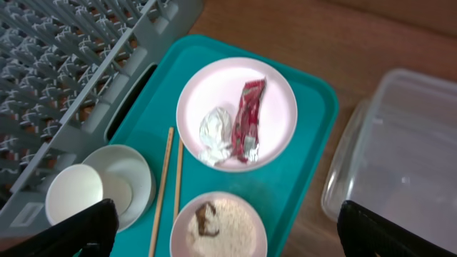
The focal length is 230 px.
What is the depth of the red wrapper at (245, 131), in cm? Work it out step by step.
Real size ≈ 12.7 cm
Edges: (242, 161), (252, 81)
Size in the image = √((252 - 242)² + (161 - 81)²) = 81 px
Distance = focal length × real size / size in the image = 230 × 12.7 / 81 = 36.1 cm
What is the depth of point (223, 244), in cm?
30.6
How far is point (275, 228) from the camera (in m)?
0.320
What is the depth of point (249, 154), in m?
0.344
